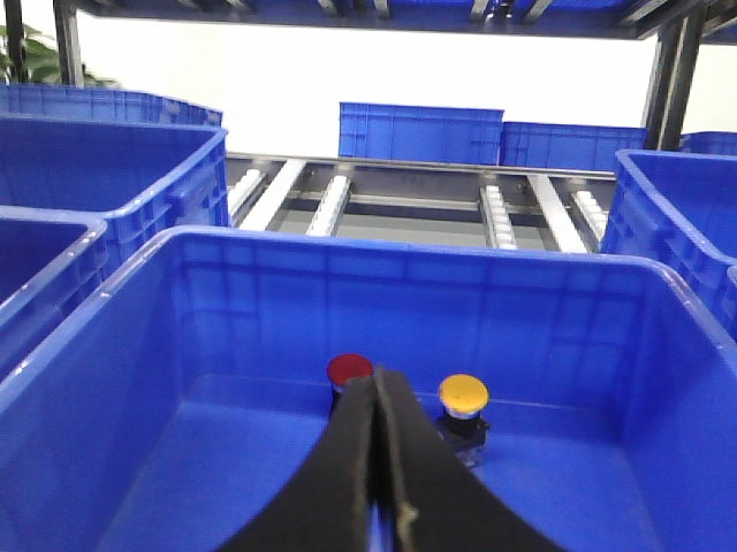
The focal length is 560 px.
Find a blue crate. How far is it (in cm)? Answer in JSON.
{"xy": [441, 135], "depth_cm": 135.5}
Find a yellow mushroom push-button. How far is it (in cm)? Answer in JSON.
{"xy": [464, 393], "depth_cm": 43.1}
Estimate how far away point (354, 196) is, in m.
1.10
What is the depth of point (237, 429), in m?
0.49
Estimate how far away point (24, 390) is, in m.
0.30
